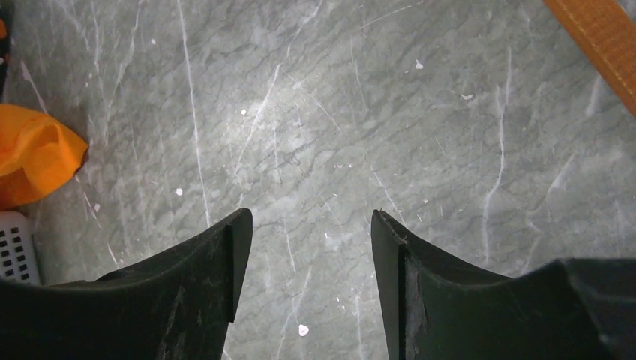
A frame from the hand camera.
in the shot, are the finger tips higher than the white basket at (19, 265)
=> Yes.
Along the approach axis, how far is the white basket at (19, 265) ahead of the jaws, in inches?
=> The gripper's remaining advance to be level with the white basket at (19, 265) is 2.8 inches.
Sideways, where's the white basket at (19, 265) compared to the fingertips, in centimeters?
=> Relative to the jaws, the side-to-side position of the white basket at (19, 265) is 32.7 centimeters left.
